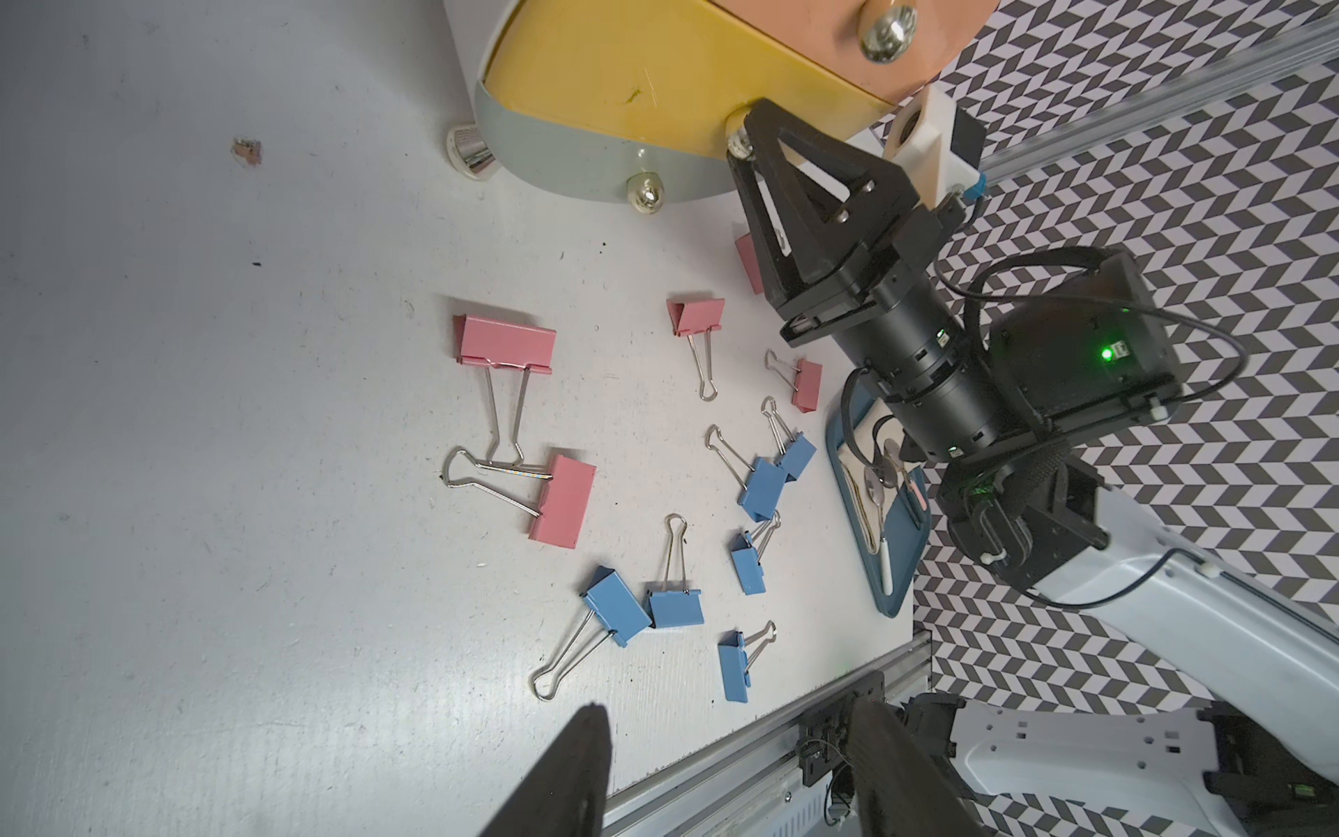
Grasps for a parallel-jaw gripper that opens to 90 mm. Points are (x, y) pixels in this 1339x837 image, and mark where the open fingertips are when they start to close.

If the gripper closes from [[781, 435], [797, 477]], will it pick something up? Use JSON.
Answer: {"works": true}

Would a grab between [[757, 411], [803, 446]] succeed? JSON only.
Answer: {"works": false, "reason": "finger_hits_object"}

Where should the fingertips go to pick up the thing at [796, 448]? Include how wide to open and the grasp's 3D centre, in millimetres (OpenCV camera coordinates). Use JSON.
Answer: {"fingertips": [[769, 443], [793, 494]], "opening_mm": 66, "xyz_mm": [75, 20, 493]}

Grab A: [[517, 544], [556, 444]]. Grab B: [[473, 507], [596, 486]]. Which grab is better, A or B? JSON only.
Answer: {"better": "A", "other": "blocked"}

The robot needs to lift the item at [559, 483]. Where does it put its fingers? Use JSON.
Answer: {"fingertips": [[524, 567], [575, 434]]}

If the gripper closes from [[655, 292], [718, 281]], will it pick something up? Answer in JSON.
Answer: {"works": false, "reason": "misses"}

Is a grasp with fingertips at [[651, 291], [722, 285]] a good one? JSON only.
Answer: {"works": false, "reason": "misses"}

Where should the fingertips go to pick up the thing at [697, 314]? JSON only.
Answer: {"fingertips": [[657, 319], [727, 309]]}

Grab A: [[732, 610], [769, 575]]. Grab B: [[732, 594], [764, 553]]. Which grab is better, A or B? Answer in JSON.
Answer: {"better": "B", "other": "slips"}

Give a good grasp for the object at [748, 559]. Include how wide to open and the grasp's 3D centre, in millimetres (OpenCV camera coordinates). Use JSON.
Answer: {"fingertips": [[735, 528], [756, 601]], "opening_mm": 74, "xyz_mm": [34, 103, 444]}

